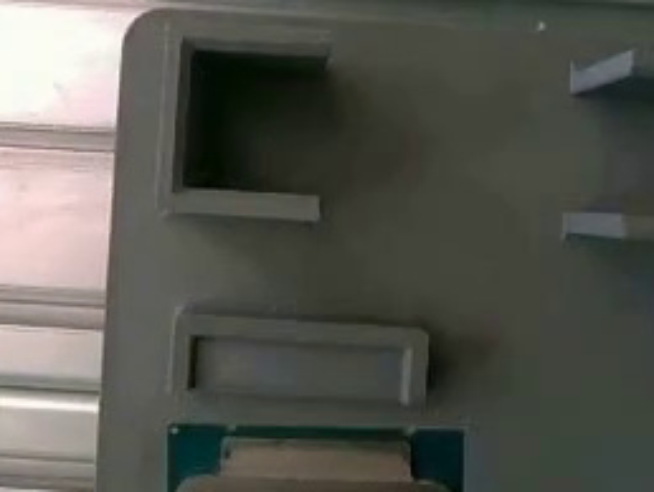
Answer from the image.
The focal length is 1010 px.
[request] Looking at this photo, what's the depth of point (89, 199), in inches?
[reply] Approximately 9.6 in.
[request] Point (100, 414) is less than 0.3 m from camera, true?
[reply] Yes.
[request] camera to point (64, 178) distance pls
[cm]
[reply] Approximately 24.4 cm.
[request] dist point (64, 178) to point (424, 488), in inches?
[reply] Approximately 5.1 in.
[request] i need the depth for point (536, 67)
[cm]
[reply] Approximately 24.4 cm.
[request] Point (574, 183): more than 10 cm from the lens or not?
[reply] Yes.
